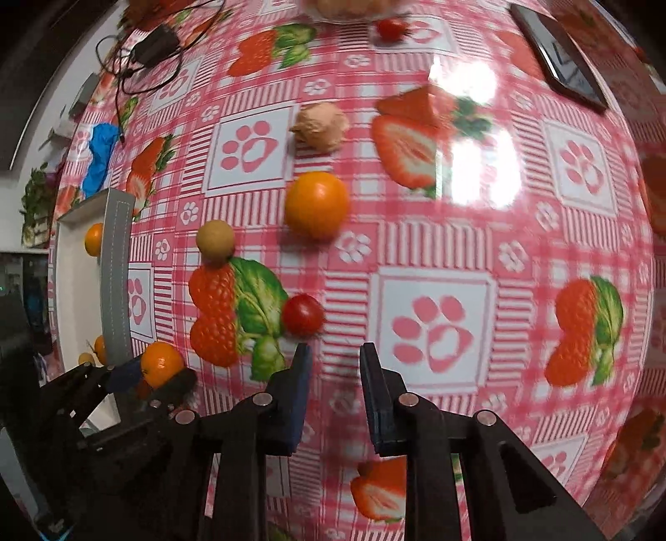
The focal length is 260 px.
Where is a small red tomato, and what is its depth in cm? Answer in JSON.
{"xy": [301, 311], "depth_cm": 17.6}
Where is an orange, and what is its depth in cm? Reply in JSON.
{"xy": [317, 198], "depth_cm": 15.5}
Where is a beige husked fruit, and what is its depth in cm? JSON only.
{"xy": [216, 241], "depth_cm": 18.3}
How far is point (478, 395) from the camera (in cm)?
16.3
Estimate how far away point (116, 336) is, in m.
0.231
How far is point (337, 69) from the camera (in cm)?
18.1
